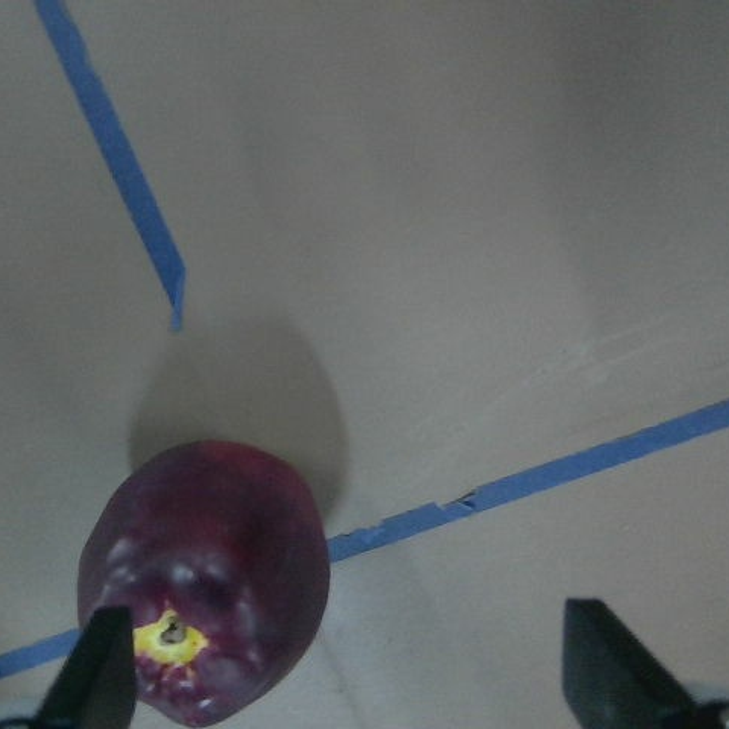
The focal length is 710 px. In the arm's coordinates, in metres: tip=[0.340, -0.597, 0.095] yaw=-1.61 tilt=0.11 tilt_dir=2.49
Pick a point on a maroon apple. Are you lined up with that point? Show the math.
Maroon apple: at (208, 539)
Going straight down, the gripper lands at: (341, 470)
Gap right in the image: about -0.036 m
Gap up in the image: about 0.005 m, ignoring height (the point only appears below the landing spot because of the viewpoint)
Image right, in the arm's axes = (cos(yaw), sin(yaw)) = (cos(-1.61), sin(-1.61)) = (-0.039, -0.999)
Image up, in the arm's axes = (-sin(yaw), cos(yaw)) = (0.999, -0.039)
Move = gap right * image right + gap up * image up = -0.036 * (-0.039, -0.999) + 0.005 * (0.999, -0.039) = (0.006, 0.036) m
Goal = tip + move = (0.340, -0.597) + (0.006, 0.036) = (0.346, -0.561) m
Distance to move = sqrt(0.006^2 + 0.036^2) = 0.036 m
Lined up (within 0.02 m)? 0.036 >= 0.02, so no
